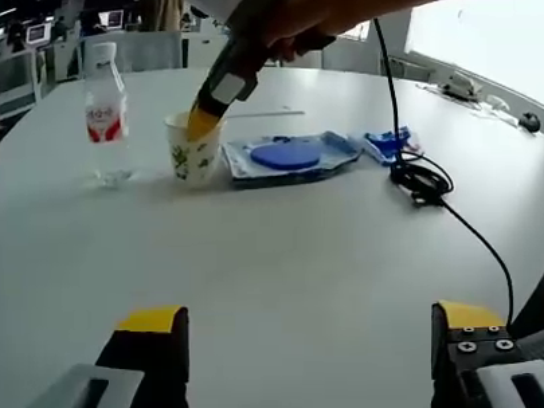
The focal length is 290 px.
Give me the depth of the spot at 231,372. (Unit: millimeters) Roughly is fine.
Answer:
About 169 millimetres.
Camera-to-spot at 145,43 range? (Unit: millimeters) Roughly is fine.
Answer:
The spot at 145,43 sits about 965 millimetres away.
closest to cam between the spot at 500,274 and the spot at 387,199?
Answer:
The spot at 500,274 is closest.
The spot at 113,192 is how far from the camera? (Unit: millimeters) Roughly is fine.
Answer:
Roughly 318 millimetres.
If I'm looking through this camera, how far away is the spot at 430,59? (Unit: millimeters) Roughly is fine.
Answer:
2143 millimetres or so.
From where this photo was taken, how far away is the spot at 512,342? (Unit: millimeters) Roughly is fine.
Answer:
Around 59 millimetres.
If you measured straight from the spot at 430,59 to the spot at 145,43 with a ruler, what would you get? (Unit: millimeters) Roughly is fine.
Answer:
Around 2468 millimetres, point to point.
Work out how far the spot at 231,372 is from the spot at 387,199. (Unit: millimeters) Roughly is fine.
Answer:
That's roughly 290 millimetres.
